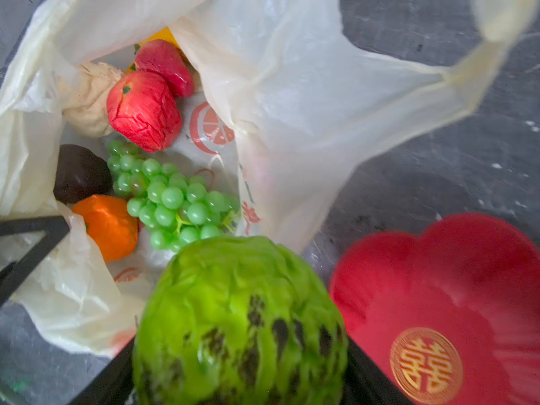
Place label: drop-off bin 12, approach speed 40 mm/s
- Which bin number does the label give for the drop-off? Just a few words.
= Bin 12
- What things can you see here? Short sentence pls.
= A plastic bag with several fake-looking fruits in it, a green bumpy fruit held up close, and a red scalloped dish on a dark grey surface.
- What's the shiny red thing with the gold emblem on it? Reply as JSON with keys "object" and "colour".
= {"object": "scalloped dish", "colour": "red"}
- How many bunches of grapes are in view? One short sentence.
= There is one bunch of grapes.
